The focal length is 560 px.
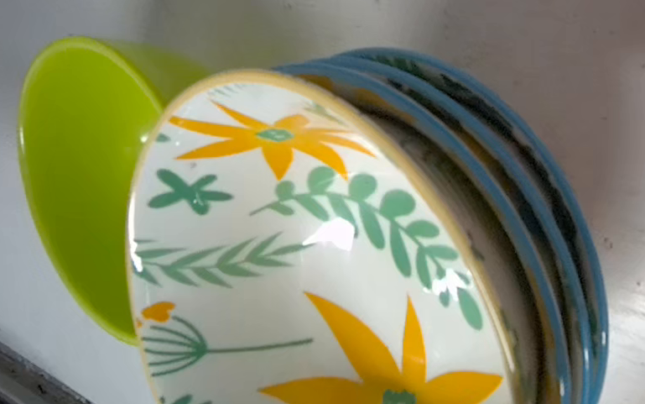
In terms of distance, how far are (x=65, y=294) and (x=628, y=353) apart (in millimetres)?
361

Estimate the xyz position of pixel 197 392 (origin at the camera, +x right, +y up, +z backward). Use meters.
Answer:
(-0.030, -0.047, -0.178)

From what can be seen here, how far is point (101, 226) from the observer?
28.6 centimetres

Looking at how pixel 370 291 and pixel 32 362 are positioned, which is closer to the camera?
pixel 370 291

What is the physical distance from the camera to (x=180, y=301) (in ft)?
0.58

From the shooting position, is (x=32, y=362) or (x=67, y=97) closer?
(x=67, y=97)

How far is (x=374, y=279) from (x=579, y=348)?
0.247ft

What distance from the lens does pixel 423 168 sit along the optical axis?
0.10 m

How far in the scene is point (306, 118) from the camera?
0.463ft

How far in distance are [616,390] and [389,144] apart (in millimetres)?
137

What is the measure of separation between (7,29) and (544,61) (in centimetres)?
33.2

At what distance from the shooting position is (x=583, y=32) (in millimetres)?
154

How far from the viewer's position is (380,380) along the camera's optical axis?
6.95 inches

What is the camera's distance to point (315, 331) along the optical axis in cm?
18.2

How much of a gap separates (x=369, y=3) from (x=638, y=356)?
15.0 centimetres

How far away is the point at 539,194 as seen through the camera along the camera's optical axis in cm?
11.0

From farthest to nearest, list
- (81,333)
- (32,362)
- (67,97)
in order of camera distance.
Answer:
1. (32,362)
2. (81,333)
3. (67,97)

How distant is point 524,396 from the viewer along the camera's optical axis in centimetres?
9.1

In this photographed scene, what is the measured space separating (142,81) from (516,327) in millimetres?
160

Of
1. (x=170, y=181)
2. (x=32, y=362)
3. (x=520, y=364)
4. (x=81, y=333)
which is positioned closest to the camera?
(x=520, y=364)

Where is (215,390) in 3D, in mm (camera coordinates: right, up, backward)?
(-25, -47, -178)

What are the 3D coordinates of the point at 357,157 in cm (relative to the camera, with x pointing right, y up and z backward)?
(1.0, 1.1, -15.7)
